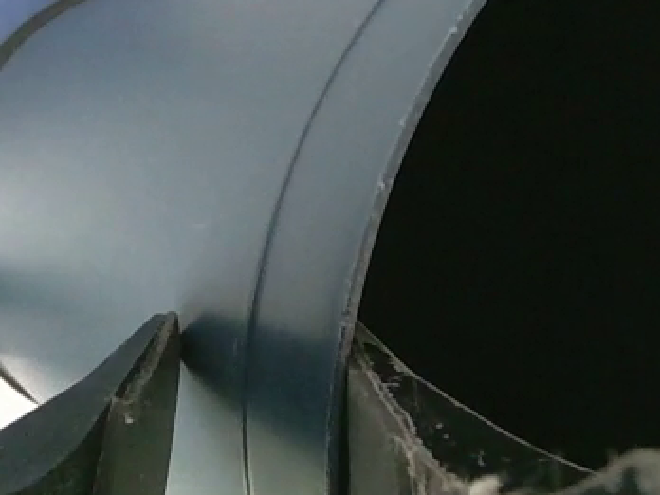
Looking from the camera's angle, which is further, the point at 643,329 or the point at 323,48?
the point at 643,329

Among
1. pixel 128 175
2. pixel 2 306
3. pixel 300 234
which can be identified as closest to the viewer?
pixel 300 234

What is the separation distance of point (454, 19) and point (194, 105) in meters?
0.063

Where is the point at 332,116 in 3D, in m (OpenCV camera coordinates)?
(0.000, -0.022, 0.127)

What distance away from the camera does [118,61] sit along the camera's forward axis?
193mm

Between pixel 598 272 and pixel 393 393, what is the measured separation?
0.184 meters

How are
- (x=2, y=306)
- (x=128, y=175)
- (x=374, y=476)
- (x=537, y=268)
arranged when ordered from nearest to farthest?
1. (x=374, y=476)
2. (x=128, y=175)
3. (x=2, y=306)
4. (x=537, y=268)

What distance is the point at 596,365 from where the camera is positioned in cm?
25.9

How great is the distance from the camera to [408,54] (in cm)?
12.2

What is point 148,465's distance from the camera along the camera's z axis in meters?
0.105

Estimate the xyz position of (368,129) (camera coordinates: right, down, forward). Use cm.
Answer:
(0.6, -1.9, 12.1)

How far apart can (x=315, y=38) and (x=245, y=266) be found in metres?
0.046

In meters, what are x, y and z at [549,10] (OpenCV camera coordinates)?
(0.064, -0.070, 0.222)

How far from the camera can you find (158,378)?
112 millimetres

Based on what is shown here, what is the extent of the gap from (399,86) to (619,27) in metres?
0.127

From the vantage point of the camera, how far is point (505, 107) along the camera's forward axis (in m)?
0.256

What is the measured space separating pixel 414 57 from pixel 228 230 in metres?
0.046

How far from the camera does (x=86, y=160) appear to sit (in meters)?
0.184

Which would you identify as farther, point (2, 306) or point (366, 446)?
point (2, 306)

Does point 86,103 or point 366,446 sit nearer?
point 366,446

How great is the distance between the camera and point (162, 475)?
11.7 cm

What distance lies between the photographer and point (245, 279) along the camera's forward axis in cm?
13.2

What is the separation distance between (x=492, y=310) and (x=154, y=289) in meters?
0.158
